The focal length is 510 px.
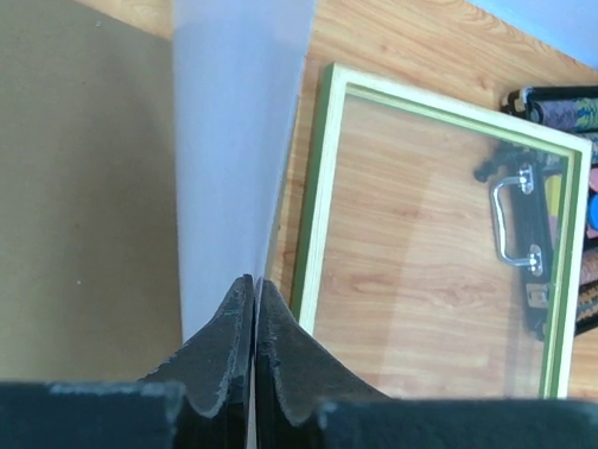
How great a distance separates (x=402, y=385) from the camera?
538mm

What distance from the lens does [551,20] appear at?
64.4 centimetres

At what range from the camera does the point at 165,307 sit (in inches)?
15.58

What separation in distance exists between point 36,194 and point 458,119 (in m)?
0.407

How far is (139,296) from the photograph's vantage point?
38.5 centimetres

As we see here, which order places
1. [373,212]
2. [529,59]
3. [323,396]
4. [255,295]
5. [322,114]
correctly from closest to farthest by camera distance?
[323,396] → [255,295] → [322,114] → [373,212] → [529,59]

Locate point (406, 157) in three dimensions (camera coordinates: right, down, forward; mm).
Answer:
(112, -71, 553)

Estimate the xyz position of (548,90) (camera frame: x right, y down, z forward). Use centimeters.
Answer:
(29.2, -15.7, 62.5)

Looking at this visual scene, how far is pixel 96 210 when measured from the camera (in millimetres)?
373

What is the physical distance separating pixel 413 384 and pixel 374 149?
0.814 feet

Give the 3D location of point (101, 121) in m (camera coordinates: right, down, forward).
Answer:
(-0.151, -0.078, 0.381)

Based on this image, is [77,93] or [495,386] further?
[495,386]

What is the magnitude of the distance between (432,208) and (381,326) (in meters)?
0.141

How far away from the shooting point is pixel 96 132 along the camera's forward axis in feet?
1.241

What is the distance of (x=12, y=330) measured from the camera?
33.3cm

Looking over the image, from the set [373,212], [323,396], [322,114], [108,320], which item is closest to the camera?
[323,396]

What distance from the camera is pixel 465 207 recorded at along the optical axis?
0.597 meters

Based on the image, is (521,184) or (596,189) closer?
(521,184)

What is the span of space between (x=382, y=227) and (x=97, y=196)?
11.17 inches

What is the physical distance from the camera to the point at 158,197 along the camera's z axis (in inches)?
15.80

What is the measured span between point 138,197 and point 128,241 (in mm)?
35

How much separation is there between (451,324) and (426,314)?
0.128ft

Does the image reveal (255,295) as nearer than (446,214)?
Yes
